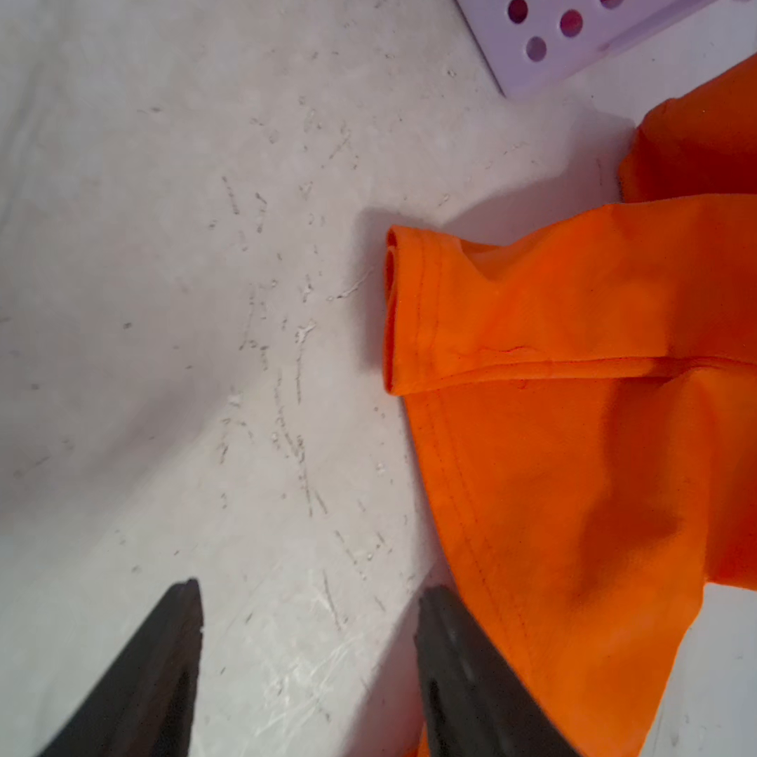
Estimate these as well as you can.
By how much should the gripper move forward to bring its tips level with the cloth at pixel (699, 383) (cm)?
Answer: 9.7 cm
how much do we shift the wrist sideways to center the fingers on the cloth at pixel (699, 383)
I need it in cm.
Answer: right by 15.0 cm
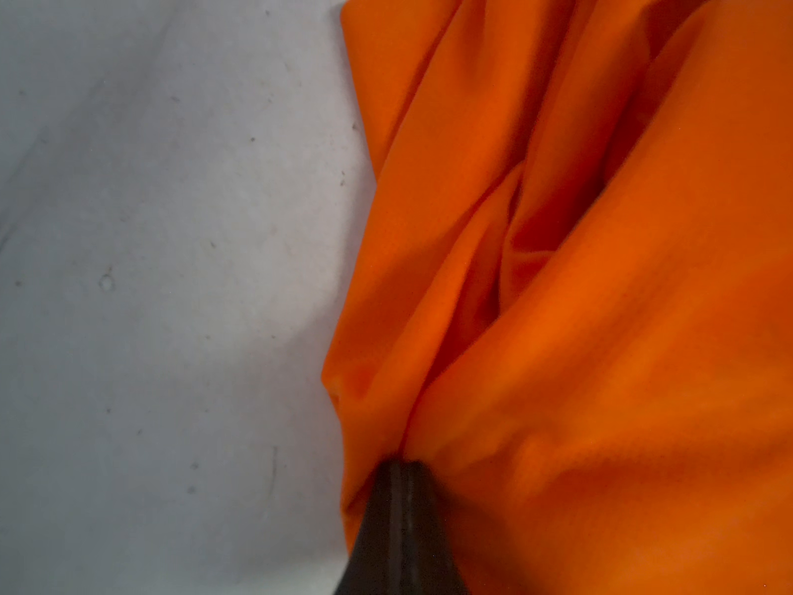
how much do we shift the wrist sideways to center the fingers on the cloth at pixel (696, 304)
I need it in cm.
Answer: right by 5.4 cm
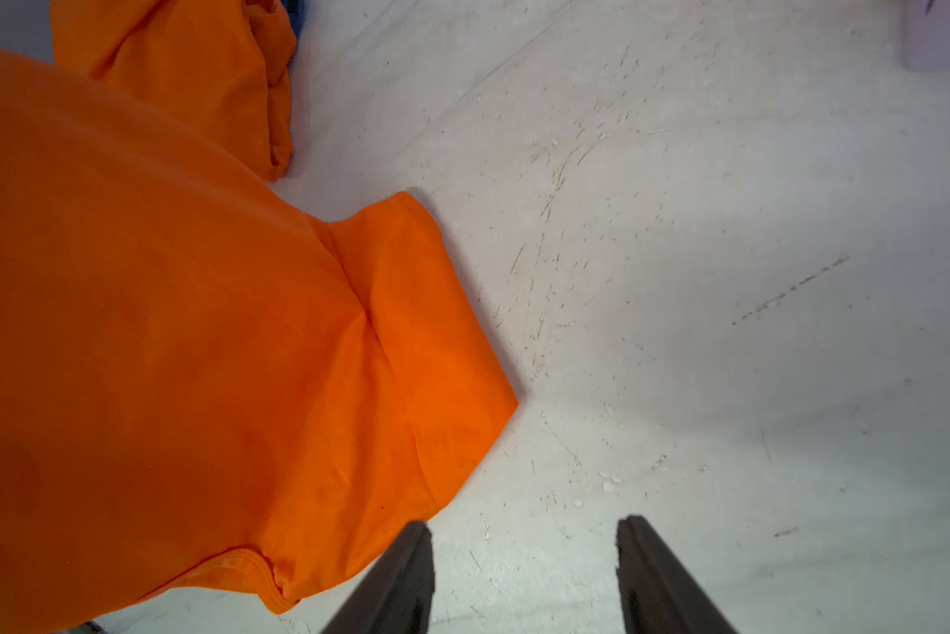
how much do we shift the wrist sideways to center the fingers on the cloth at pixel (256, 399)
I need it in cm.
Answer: left by 13.6 cm
